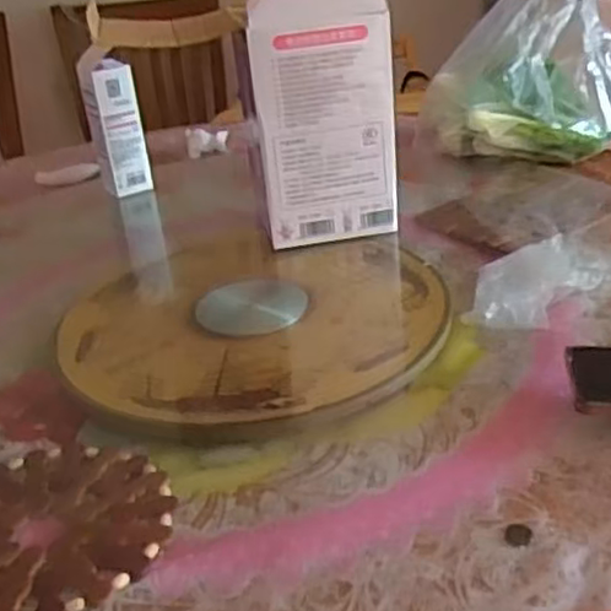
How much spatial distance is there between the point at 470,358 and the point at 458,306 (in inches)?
2.40

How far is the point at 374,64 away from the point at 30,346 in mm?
395

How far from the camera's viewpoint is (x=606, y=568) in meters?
0.44

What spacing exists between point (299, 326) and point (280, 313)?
0.03m

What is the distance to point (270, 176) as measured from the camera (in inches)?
29.33

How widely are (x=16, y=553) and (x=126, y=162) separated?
1.755 ft

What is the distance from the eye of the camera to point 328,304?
68.5cm

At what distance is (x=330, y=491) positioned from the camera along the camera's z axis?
50.4cm

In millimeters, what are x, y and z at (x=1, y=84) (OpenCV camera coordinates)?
(-683, -499, 1854)

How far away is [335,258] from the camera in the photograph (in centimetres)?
79.4

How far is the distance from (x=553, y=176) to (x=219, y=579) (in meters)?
0.67

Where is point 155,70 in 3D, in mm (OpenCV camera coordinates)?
(-345, -542, 1883)

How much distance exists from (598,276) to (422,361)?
203 millimetres

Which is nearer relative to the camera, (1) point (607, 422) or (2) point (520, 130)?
(1) point (607, 422)

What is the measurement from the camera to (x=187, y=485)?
0.53 meters

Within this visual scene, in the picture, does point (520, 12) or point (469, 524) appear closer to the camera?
point (469, 524)

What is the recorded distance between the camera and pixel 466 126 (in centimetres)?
95.0

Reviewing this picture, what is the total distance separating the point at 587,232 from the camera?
2.608 ft

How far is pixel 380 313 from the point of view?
2.170 ft

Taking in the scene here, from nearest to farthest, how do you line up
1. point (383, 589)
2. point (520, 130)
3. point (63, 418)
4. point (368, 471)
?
point (383, 589) → point (368, 471) → point (63, 418) → point (520, 130)

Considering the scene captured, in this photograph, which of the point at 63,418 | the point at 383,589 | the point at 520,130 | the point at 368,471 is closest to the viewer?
the point at 383,589

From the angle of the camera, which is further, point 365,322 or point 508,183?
point 508,183

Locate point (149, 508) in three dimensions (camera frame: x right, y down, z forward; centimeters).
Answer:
(-9.8, 12.7, 50.8)
